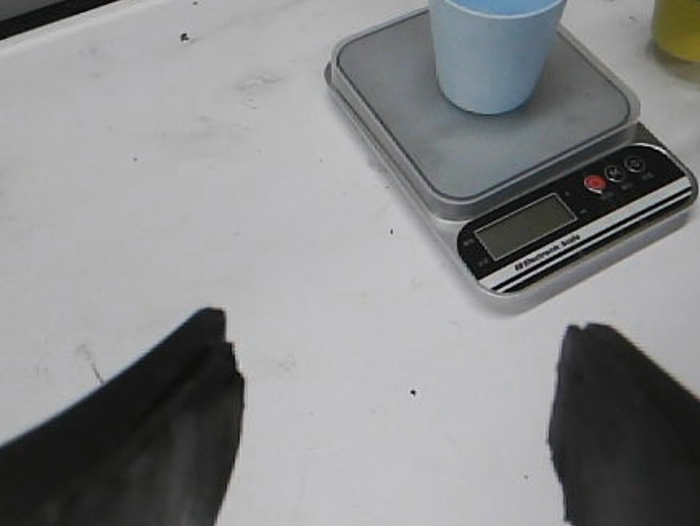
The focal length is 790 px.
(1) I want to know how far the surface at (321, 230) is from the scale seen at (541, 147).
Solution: The distance is about 13.3 cm.
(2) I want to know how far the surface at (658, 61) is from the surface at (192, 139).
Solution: The distance is about 31.1 cm.
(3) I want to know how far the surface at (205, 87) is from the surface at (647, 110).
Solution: The distance is about 28.6 cm.
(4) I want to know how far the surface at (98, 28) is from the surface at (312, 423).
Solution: The distance is about 32.8 cm.
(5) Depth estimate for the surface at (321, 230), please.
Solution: About 45.0 cm from the camera.
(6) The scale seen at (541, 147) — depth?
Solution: About 42.8 cm.
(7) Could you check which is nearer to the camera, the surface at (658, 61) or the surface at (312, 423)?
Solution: the surface at (312, 423)
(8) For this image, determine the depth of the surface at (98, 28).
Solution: Around 55.2 cm.
